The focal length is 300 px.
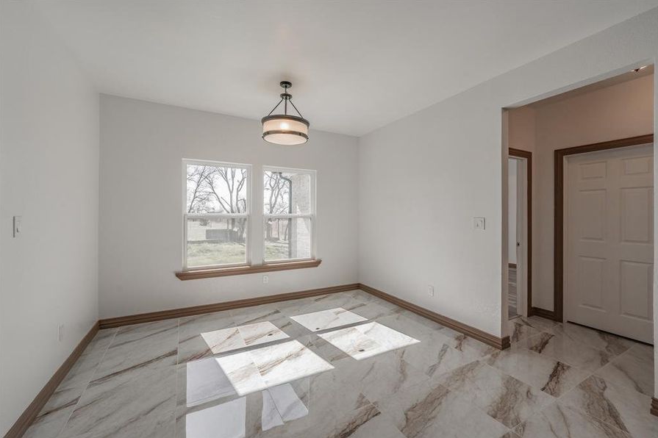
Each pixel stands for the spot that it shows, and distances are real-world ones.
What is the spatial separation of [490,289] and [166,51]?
12.2ft

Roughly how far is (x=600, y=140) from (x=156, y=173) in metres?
5.17

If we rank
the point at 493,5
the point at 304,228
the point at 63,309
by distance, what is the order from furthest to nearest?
1. the point at 304,228
2. the point at 63,309
3. the point at 493,5

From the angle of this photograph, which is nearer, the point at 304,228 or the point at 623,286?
the point at 623,286

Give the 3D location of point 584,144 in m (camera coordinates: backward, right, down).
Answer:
(-3.41, 2.95, -0.86)

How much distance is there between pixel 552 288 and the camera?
12.0 feet

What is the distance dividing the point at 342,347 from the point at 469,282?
5.06 ft

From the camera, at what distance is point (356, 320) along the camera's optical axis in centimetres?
365

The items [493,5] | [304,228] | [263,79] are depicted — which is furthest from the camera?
[304,228]

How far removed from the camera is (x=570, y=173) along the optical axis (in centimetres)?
357

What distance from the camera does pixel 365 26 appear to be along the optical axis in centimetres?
216

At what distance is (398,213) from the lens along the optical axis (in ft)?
14.0

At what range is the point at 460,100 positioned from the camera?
10.8 ft

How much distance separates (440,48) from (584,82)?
116 cm

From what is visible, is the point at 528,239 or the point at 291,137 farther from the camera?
the point at 528,239

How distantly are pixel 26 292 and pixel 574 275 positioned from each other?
16.8 ft

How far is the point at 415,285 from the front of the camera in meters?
3.95

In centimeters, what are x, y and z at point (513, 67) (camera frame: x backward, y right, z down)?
(-274, 171, -141)

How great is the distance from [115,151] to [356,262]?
376 cm

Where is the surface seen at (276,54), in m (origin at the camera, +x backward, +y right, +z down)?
(-2.52, -0.45, -1.41)

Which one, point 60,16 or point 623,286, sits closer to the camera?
point 60,16

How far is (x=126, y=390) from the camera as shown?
87.0 inches

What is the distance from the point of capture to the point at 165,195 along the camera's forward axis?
3691 millimetres
